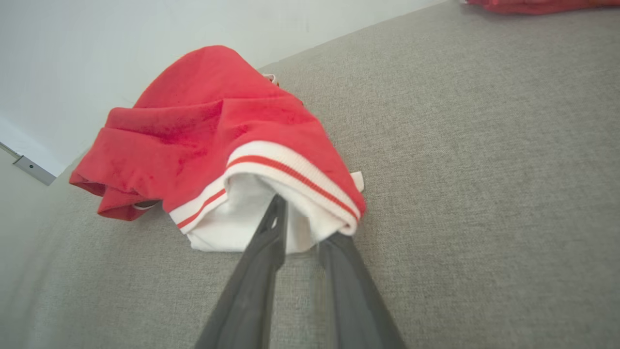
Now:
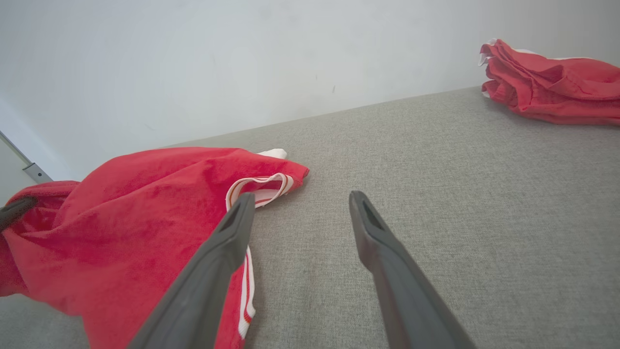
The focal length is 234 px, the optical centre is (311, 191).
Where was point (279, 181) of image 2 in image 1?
moved
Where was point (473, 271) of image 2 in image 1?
[433, 166]
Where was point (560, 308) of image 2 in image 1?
[523, 187]
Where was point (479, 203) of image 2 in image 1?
[444, 103]
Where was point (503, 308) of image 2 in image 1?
[462, 195]
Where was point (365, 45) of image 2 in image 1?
out of view
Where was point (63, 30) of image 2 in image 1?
[16, 7]
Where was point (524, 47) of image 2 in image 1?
out of view
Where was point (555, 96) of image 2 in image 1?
out of view
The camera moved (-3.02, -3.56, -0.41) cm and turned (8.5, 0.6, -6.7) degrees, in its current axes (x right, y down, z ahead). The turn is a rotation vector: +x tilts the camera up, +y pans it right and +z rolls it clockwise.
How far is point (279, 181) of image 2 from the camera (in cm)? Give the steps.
In image 1: it moved, so can't triangulate
Estimated depth ~ 21.8 cm
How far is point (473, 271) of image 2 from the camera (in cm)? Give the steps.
In image 1: (433, 166)
Lens distortion: small
Corrected for the turn = (433, 166) rotated by (-8.5, -0.6, 6.7) degrees = (430, 215)
Disparity in y = 215 - 271 = -56 px
Pixels from centre = 215 - 191 = 24 px
Depth = (focal length * move down - pixels from centre * move ahead) / disparity = (234 * (-3.56) - 24 * (-0.41)) / (-56) = (-833.04 - (-9.84)) / (-56) = -823.2 / (-56) = 14.7 cm
